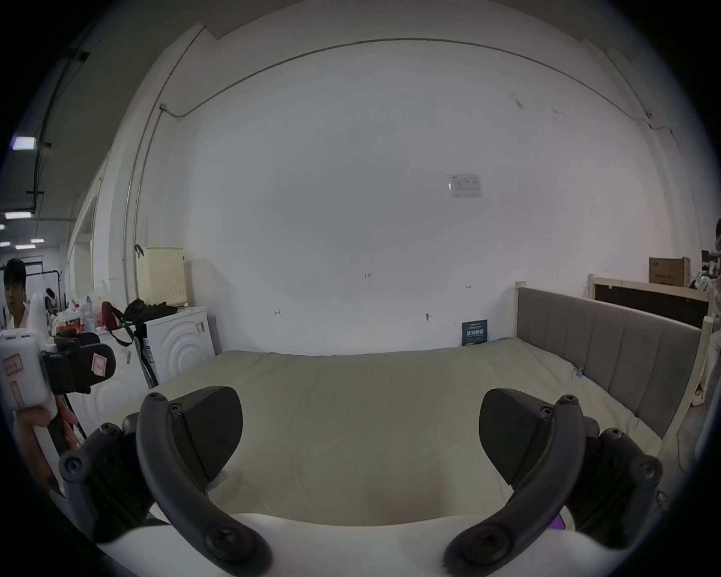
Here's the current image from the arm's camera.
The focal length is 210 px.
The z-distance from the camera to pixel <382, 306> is 1.29 meters.
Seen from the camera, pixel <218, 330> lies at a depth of 1.51 meters.
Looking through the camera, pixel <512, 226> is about 1.12 meters away.
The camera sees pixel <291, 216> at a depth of 1.32 meters.
